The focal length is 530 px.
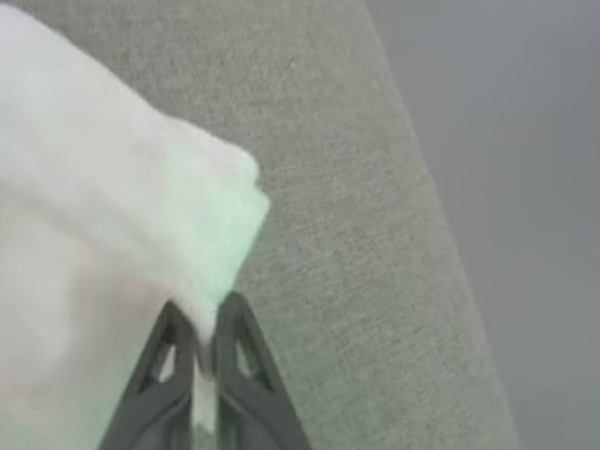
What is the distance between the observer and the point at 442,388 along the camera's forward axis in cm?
21.5

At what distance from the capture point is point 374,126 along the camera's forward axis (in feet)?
0.746

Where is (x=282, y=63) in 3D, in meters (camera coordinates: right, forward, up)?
(-0.007, 0.210, 0.063)

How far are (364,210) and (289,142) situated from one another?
4.0cm

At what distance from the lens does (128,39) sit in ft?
0.583

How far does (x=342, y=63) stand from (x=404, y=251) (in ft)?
0.263

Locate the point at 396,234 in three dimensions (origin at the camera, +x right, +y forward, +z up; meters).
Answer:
(0.036, 0.221, -0.004)

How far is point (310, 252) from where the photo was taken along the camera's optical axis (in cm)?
19.8

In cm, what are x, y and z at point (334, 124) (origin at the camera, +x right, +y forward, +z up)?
(1.3, 21.6, 3.9)

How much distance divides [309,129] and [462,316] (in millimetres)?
96

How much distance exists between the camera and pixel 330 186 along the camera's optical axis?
20.8 centimetres

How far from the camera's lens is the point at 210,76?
0.624 ft

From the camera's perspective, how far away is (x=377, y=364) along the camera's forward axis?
0.664 ft

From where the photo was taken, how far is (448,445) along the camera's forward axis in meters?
0.209

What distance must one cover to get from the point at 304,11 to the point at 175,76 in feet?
0.233

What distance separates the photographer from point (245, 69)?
200mm
